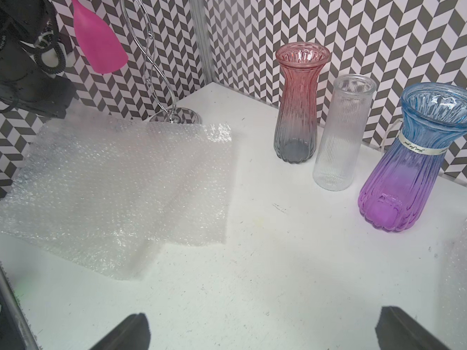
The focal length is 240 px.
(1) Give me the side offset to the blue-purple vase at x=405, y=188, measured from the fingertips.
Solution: 9.7 in to the right
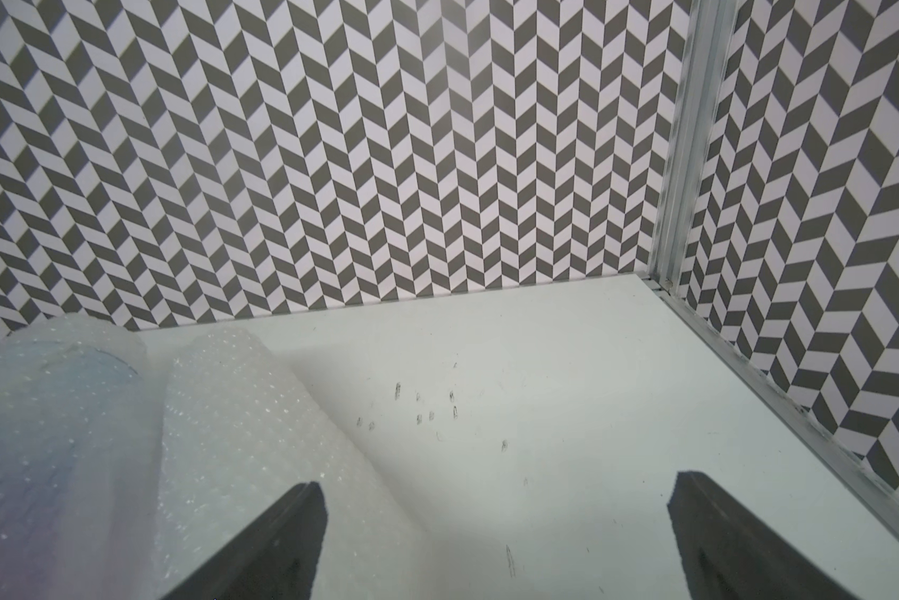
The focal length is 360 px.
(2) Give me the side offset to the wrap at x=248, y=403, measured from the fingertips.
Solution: 5.3 in to the left
